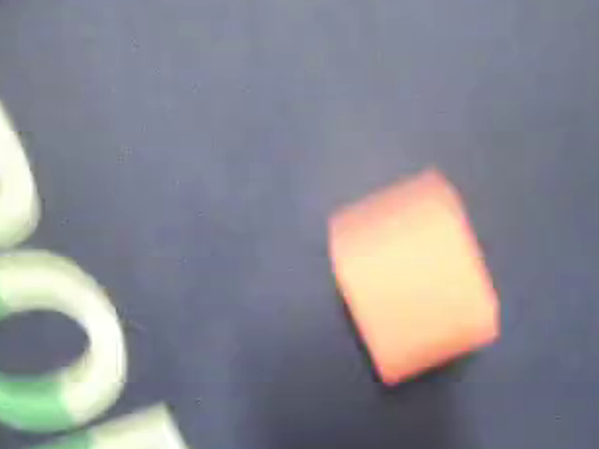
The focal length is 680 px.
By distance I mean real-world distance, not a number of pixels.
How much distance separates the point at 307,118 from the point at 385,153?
0.055 ft

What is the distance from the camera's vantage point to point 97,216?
0.143m

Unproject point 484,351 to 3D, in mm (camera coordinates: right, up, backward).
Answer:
(41, -28, -147)

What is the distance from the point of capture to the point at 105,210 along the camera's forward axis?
143 mm

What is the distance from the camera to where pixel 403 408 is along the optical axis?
0.152 m

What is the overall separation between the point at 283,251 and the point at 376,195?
22 mm

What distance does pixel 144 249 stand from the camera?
14.5 centimetres

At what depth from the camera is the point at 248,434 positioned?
155 millimetres

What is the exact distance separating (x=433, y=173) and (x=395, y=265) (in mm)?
29

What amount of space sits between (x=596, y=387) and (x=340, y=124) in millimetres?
82

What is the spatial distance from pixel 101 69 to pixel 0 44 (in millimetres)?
18

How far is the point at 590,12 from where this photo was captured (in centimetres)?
13.0

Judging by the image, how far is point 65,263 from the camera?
0.146 meters

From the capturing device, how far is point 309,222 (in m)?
0.142

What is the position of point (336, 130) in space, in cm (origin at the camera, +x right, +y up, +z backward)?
(0.7, 1.8, -13.7)

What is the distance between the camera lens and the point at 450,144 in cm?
13.6

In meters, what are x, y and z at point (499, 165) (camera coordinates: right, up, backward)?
(0.040, 0.012, -0.137)

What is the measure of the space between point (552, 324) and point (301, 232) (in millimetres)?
58

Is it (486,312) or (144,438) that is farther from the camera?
(144,438)
